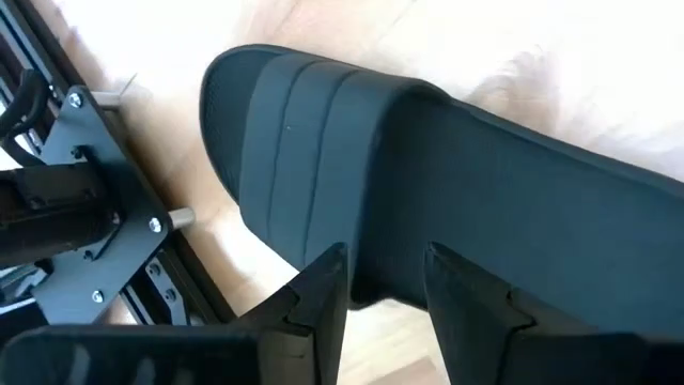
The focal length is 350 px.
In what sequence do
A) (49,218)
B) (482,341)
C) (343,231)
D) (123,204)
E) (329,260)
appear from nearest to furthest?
(482,341) → (329,260) → (343,231) → (49,218) → (123,204)

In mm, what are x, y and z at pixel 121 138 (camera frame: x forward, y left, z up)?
(230, 150, 38)

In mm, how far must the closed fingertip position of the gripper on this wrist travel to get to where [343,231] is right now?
35

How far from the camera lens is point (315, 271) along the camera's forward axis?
0.080 meters

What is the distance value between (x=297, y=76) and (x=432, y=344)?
0.149 metres

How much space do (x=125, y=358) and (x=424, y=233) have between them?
14.2cm

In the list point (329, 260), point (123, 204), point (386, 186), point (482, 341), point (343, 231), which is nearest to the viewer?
point (482, 341)

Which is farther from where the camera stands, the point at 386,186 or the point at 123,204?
the point at 123,204

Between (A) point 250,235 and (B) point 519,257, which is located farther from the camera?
(A) point 250,235

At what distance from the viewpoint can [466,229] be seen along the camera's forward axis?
155mm

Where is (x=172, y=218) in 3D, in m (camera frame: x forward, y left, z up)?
(0.225, 0.113, -0.015)

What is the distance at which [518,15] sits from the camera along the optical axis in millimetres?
138

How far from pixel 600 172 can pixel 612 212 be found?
1.6cm

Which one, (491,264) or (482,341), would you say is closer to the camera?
(482,341)

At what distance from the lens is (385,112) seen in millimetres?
127

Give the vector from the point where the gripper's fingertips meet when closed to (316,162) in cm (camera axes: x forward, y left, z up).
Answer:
(3.4, 2.2, 3.3)

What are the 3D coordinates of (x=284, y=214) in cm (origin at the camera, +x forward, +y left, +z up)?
(15.8, 2.7, -0.8)

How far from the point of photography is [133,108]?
9.52 inches

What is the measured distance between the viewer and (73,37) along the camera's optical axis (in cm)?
25.3

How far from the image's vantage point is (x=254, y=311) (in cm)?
6.3

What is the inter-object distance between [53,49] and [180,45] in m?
0.123

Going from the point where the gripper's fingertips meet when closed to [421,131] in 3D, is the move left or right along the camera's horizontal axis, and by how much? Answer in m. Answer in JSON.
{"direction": "right", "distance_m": 0.024}

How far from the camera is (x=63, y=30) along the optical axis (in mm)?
256

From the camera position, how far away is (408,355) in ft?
0.618

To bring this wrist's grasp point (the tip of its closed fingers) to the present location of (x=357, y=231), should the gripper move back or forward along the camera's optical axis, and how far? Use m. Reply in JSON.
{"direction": "forward", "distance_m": 0.030}

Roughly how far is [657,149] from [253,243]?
0.203 m
